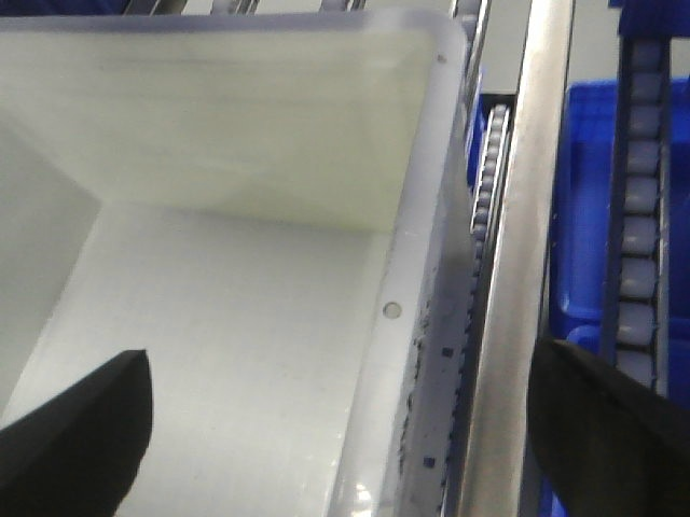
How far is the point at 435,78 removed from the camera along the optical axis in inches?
9.19

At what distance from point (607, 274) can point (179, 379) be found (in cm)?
34.7

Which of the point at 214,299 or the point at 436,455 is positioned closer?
the point at 436,455

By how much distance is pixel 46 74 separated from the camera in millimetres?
351

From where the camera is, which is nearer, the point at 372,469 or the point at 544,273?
the point at 372,469

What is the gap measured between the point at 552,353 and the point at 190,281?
0.41 m

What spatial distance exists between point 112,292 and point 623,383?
469 mm

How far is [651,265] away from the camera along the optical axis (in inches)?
16.00

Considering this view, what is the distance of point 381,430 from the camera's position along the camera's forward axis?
0.17m

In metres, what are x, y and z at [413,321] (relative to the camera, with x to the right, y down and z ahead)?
(0.024, 0.028, 0.187)

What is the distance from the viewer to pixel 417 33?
0.25 meters

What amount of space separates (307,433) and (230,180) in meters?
0.20

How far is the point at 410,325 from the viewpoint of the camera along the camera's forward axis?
0.609ft

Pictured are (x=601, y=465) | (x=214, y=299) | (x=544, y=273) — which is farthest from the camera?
(x=214, y=299)

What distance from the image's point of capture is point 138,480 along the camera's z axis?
0.40m

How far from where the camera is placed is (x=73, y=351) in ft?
1.51

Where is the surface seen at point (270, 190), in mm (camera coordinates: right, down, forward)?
(-60, -41, 430)

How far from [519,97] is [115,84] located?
0.32 m

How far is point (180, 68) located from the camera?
1.020ft

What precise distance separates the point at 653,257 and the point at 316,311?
0.26 metres

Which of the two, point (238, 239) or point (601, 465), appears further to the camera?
point (238, 239)

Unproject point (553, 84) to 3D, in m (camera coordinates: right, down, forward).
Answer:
(0.182, -0.136, 0.468)

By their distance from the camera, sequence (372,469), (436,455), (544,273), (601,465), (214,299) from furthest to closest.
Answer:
(214,299), (544,273), (436,455), (372,469), (601,465)
